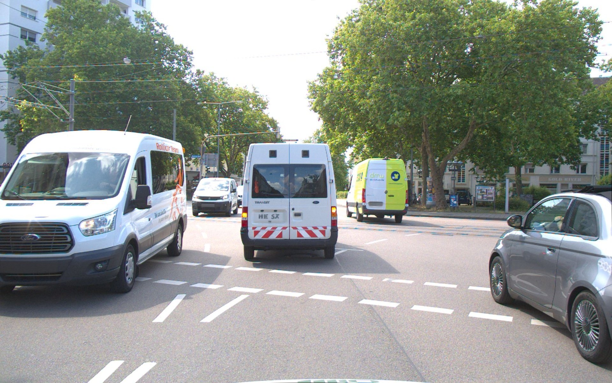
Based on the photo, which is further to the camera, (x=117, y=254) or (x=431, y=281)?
(x=431, y=281)

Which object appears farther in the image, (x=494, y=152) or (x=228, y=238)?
(x=494, y=152)

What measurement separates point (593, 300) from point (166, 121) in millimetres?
53793

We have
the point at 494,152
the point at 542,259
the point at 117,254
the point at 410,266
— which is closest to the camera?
the point at 542,259

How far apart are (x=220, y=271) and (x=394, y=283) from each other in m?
3.20

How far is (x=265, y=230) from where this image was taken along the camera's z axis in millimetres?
9992

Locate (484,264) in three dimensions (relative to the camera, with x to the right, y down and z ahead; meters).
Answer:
(3.46, 1.45, 10.28)

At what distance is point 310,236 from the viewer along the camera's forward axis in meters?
10.00

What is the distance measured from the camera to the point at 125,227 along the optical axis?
752 centimetres

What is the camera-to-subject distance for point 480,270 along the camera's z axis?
31.7 feet

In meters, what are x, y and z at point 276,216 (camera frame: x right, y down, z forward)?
(-0.67, 0.52, 10.04)

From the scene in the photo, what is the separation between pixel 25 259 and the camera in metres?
6.89

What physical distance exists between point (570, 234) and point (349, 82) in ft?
131

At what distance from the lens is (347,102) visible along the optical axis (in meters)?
39.9

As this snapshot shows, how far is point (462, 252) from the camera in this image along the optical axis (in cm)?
1210

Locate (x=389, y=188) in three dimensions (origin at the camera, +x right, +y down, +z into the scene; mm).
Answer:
(3240, 3, 21119)

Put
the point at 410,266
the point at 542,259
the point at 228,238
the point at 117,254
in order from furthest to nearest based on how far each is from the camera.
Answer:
the point at 228,238, the point at 410,266, the point at 117,254, the point at 542,259

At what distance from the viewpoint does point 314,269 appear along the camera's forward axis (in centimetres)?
961

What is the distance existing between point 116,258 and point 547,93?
3432 centimetres

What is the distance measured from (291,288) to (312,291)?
398 mm

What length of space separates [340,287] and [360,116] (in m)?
36.0

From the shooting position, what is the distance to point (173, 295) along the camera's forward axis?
738cm

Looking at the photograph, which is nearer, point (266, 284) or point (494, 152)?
point (266, 284)
